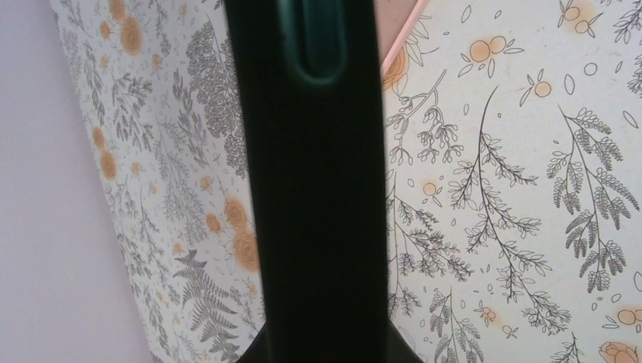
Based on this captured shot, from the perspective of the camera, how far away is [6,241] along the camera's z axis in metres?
0.392

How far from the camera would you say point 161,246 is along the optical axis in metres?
0.428

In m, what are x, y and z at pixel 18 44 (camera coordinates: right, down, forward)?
(-0.391, -0.177, 0.431)

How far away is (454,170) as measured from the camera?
22.5 cm

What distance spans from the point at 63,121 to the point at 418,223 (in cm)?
49.0

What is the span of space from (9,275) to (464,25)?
0.531m

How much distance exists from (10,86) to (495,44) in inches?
21.27

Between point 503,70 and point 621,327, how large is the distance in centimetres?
16.4

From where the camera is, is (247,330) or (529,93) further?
(247,330)

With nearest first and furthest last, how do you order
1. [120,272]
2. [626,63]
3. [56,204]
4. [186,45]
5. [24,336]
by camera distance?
[626,63], [186,45], [24,336], [56,204], [120,272]

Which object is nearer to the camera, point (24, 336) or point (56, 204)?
point (24, 336)

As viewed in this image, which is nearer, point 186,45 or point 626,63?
point 626,63

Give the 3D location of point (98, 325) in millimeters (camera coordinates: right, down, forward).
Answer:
(-306, 198, 456)

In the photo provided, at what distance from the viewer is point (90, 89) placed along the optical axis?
44.6 centimetres

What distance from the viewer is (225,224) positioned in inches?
14.00

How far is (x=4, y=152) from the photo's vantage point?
402 mm

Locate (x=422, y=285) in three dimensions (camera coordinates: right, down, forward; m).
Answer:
(0.076, 0.079, 0.253)

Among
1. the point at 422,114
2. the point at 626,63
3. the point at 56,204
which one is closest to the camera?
the point at 626,63

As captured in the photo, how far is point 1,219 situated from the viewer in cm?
39.2

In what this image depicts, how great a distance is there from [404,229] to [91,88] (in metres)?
0.446

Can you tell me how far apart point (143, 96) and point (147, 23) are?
0.260 ft

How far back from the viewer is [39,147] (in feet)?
1.414

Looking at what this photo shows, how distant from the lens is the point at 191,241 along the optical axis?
1.288 ft
